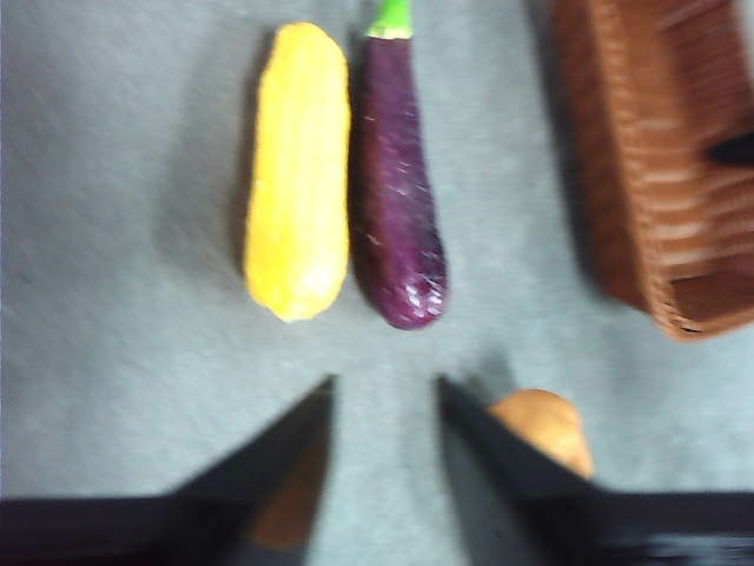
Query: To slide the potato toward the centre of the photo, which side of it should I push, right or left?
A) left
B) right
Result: B
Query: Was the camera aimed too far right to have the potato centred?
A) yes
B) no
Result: B
